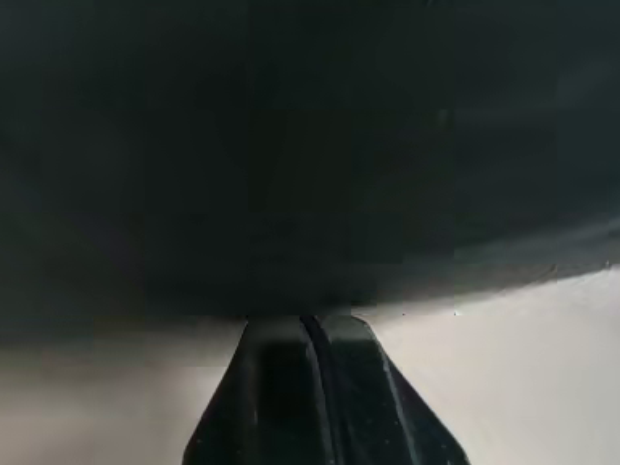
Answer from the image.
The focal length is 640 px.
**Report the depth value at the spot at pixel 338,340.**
3.1 inches

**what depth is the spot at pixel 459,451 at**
2.7 inches

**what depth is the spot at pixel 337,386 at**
2.8 inches

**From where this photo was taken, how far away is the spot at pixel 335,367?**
2.9 inches

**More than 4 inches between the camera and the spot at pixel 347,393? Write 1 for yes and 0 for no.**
0

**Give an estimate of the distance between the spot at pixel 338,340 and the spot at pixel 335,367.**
0.2 inches

